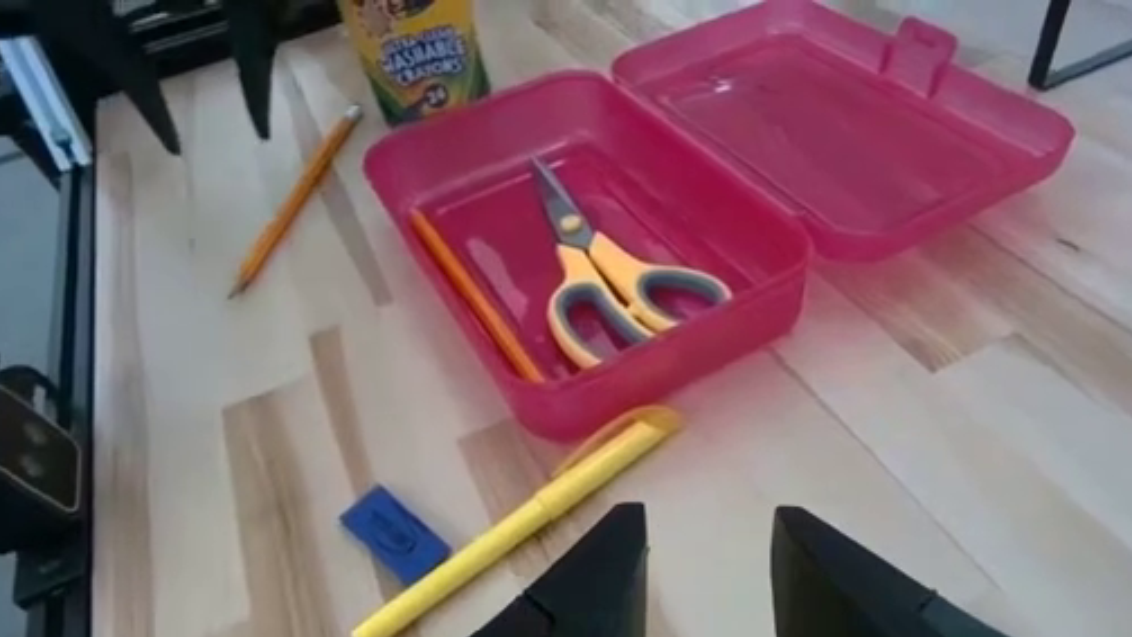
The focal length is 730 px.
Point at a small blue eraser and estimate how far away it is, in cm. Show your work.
Position in the image: (392, 534)
Edge pixels: (372, 557), (415, 514)
Span in the image = sqrt((415 - 372)**2 + (557 - 514)**2) = 61 px
True span ~ 2.1 cm
Depth = focal length * true span / span in the image = 730 * 2.1 / 61 = 25.1 cm
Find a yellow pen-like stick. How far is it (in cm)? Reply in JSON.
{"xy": [511, 530], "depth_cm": 25.5}
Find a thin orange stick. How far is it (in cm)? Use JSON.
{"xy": [473, 298], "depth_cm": 33.7}
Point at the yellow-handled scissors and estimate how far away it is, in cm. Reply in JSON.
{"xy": [606, 266], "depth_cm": 33.3}
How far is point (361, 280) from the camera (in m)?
0.375
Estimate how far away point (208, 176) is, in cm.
47.4
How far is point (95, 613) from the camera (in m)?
0.263
